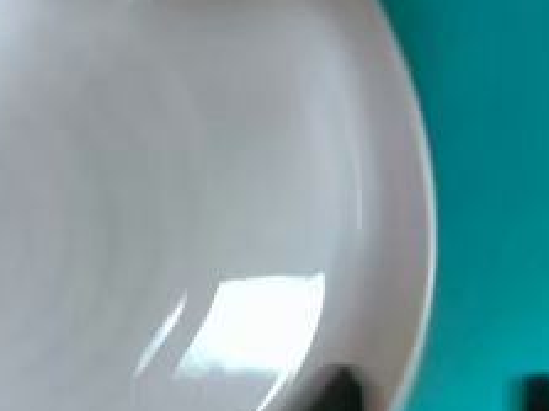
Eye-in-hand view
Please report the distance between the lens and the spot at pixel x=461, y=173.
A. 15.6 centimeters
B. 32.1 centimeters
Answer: A
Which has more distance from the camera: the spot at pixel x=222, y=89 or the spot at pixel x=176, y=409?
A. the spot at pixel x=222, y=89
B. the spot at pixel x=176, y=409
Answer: B
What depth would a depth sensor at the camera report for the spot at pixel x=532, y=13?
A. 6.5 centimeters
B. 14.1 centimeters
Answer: B
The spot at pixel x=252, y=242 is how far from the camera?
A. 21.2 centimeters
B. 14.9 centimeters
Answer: B
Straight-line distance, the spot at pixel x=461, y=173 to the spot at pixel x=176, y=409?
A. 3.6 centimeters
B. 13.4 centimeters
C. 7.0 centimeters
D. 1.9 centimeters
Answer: C
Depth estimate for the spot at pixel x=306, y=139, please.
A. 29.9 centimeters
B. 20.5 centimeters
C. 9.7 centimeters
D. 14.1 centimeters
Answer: D
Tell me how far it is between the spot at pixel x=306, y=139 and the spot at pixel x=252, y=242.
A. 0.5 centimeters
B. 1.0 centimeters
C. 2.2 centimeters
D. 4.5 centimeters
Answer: C
